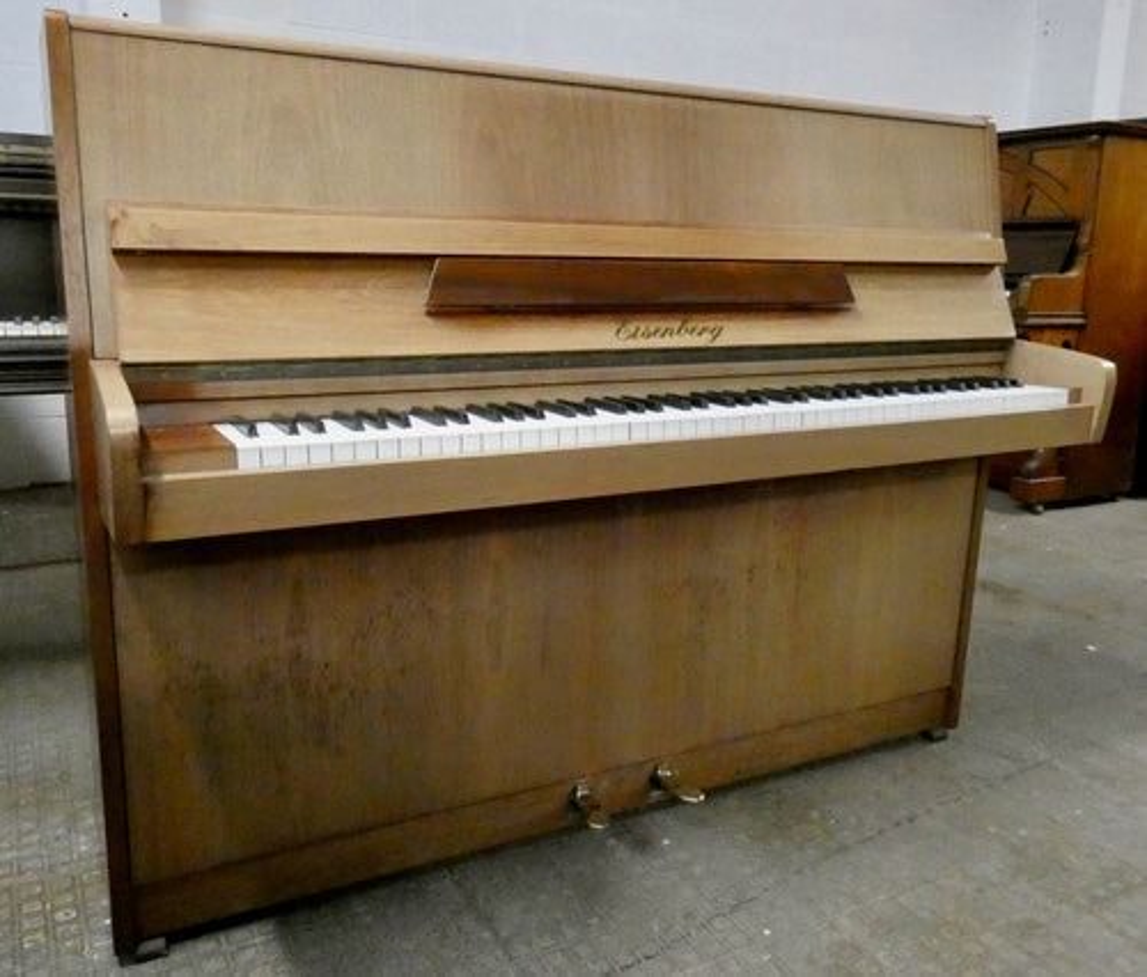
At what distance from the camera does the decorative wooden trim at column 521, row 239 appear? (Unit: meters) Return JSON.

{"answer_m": 2.20}

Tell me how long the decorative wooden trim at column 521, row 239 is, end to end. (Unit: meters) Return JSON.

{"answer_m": 1.24}

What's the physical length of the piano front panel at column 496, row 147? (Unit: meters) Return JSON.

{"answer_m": 1.30}

